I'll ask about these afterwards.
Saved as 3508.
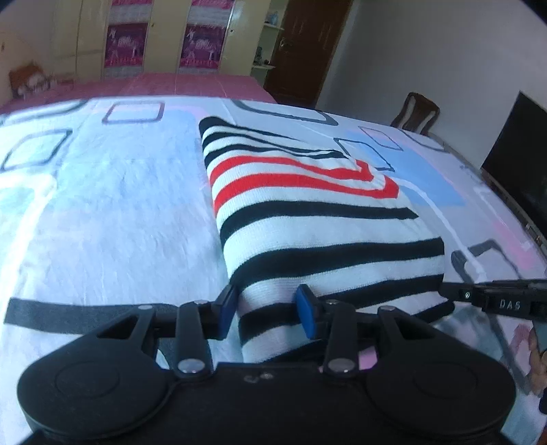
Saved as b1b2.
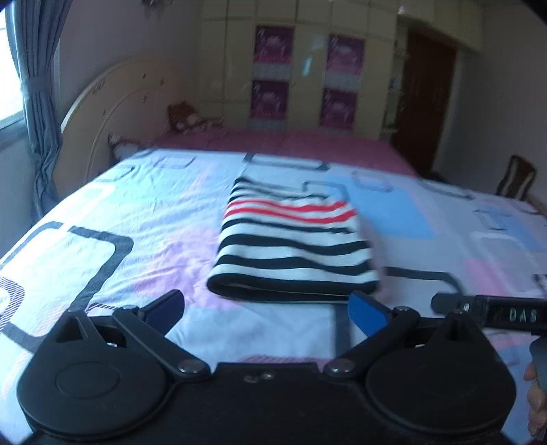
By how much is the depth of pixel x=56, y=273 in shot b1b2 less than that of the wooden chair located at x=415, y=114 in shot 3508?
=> 1527 mm
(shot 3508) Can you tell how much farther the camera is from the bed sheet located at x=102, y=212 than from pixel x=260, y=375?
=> Around 125 mm
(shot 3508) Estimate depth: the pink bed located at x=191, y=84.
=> Around 1291 mm
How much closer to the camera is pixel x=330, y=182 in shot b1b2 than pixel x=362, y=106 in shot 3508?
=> 1826 mm
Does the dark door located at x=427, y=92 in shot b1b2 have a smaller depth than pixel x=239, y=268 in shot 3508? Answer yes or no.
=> No
